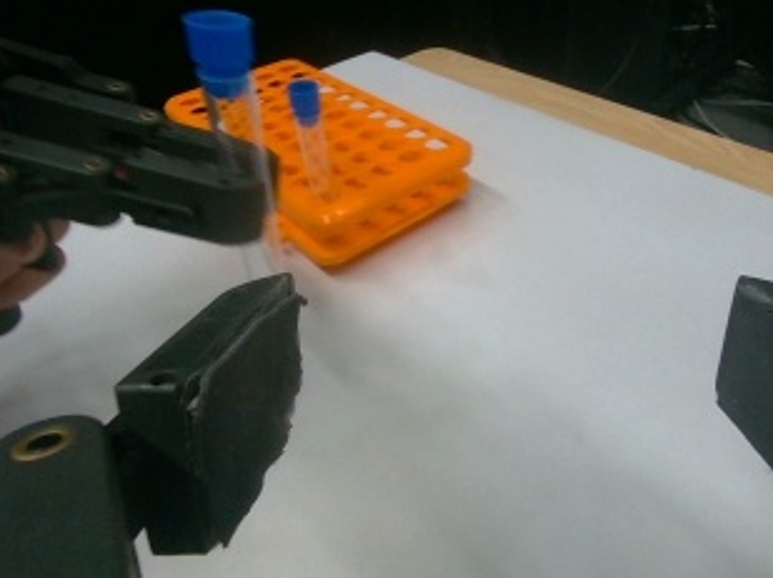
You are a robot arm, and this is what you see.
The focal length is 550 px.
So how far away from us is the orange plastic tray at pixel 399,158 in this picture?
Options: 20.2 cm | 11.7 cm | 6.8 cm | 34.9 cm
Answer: 34.9 cm
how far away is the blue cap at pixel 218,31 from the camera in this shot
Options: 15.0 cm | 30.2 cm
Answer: 15.0 cm
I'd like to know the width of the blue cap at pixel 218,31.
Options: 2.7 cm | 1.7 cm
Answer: 1.7 cm
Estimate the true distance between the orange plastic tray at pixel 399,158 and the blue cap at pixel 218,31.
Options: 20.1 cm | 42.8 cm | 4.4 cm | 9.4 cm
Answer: 20.1 cm
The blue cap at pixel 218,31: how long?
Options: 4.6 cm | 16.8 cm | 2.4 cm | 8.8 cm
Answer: 2.4 cm
